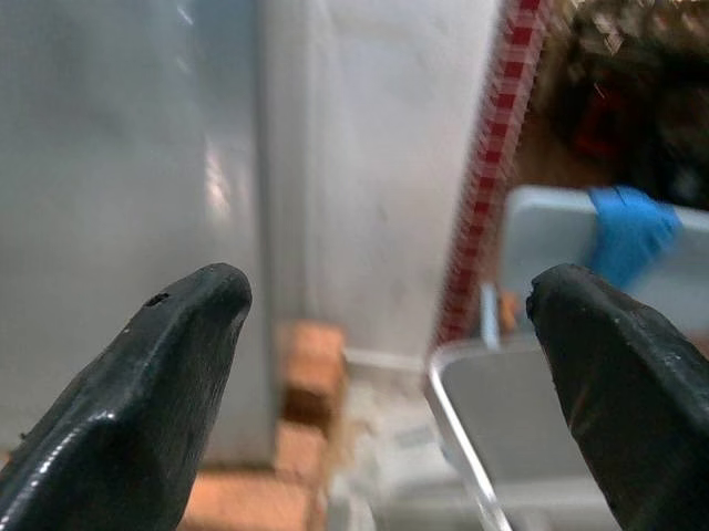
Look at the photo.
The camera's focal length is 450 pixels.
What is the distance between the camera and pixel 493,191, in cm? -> 85.5
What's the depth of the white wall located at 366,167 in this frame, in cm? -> 88.6
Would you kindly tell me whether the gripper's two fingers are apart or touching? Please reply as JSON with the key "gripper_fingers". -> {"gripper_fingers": "apart"}
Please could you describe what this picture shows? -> Between two black gripper fingers, a slightly blurry view shows a grey metallic surface beside orange bricks, a pale wall, a red-and-white patterned strip, and a grey chair with a blue cloth over its back.
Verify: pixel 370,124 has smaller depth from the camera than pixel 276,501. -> No
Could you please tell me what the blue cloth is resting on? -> The top of the chair's backrest
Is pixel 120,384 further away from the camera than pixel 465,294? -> No
